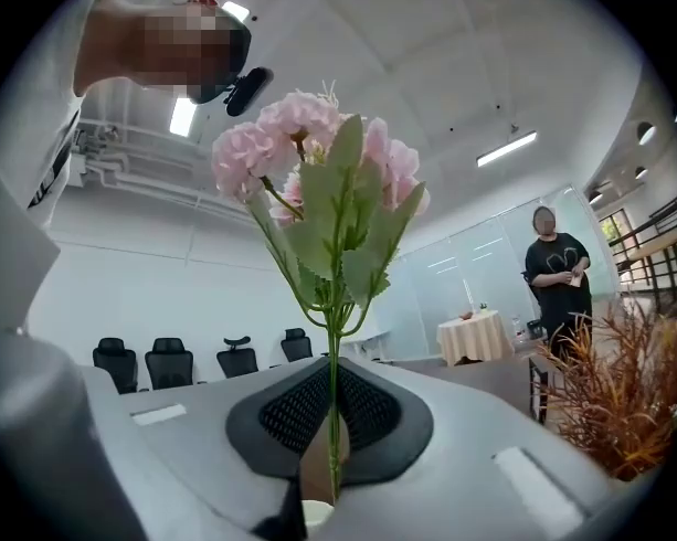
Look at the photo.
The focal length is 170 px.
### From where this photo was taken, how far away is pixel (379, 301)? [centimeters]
395.7 cm

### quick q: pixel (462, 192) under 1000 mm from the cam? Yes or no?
No

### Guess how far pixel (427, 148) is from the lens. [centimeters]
243.6 cm

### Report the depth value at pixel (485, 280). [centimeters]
250.3 cm

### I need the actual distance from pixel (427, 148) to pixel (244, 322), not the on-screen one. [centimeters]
415.8 cm

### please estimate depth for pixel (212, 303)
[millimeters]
1814 mm

